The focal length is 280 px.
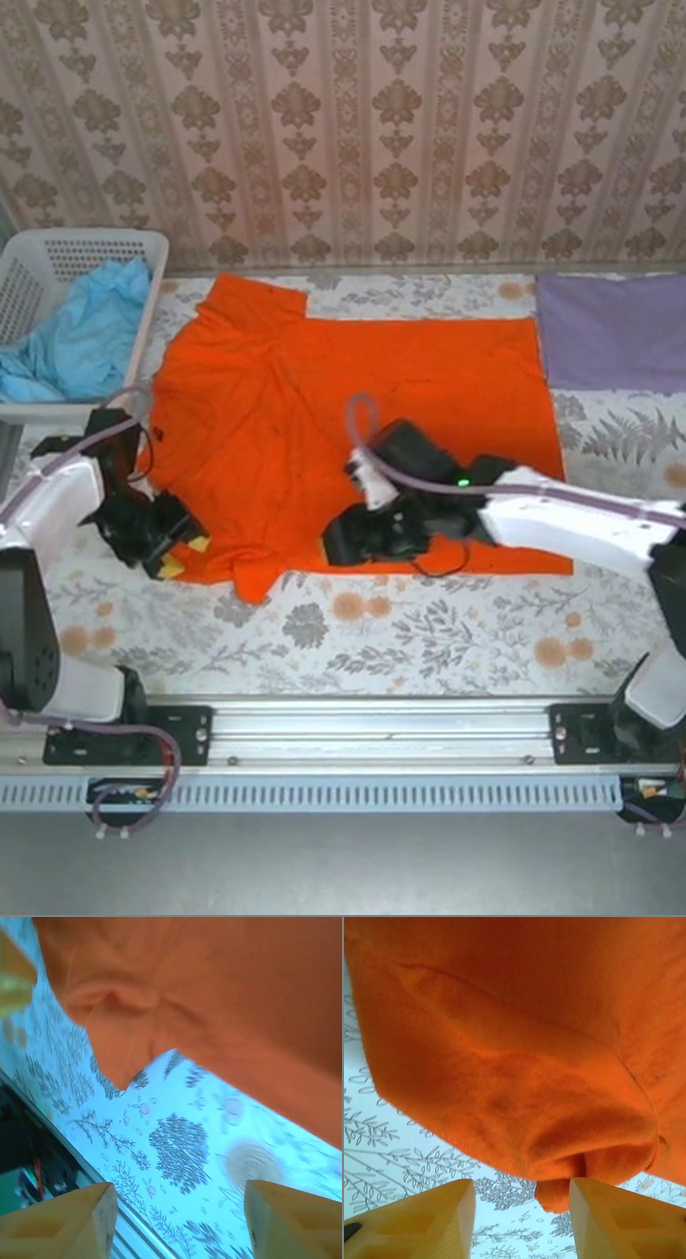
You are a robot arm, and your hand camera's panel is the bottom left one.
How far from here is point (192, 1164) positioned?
8.07 inches

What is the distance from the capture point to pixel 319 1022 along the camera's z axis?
0.427ft

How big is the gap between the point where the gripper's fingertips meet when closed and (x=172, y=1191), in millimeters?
139

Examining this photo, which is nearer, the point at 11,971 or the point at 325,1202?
the point at 325,1202

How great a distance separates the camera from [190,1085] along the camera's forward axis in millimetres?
195

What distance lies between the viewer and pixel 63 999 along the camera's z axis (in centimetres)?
23.3

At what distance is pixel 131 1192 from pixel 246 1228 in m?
0.12

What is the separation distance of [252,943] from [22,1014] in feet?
0.98

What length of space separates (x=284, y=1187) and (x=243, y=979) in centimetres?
11.0

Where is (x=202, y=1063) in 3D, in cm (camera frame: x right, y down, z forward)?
(2.0, -1.6, 17.9)

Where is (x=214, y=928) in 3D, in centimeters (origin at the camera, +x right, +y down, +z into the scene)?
(2.4, -8.9, 15.3)

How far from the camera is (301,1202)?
71mm

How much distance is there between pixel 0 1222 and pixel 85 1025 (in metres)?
0.17

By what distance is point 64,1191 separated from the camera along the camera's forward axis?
327mm

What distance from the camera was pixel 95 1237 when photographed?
0.07 metres

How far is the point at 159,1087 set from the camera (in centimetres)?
21.4

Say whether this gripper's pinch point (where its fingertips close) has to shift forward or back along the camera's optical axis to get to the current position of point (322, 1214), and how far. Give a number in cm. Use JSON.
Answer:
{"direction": "back", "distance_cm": 2.4}

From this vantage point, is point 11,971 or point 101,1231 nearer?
point 101,1231

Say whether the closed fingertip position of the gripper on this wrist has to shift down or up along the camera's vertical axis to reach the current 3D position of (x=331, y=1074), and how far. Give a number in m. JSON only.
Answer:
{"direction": "up", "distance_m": 0.042}

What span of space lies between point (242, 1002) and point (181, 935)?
0.191 feet

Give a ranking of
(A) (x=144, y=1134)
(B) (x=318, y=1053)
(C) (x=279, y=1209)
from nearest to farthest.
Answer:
(C) (x=279, y=1209) < (B) (x=318, y=1053) < (A) (x=144, y=1134)

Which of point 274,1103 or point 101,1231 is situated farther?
point 274,1103

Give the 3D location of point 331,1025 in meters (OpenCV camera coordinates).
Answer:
(0.075, -0.029, 0.127)

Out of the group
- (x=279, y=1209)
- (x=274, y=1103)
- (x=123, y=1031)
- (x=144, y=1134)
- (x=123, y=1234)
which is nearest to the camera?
(x=279, y=1209)

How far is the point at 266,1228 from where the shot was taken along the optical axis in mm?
73

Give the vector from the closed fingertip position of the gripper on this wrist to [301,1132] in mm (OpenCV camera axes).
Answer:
(69, -11, 57)
